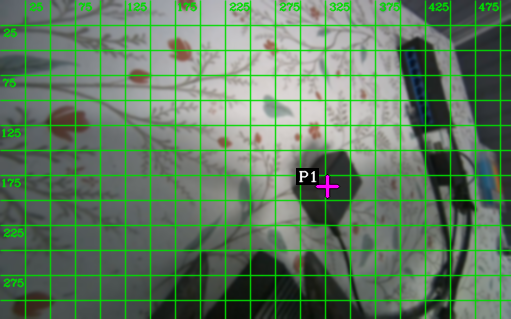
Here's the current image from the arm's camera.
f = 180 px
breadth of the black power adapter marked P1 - 5.4cm.
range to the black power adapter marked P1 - 13.3cm.
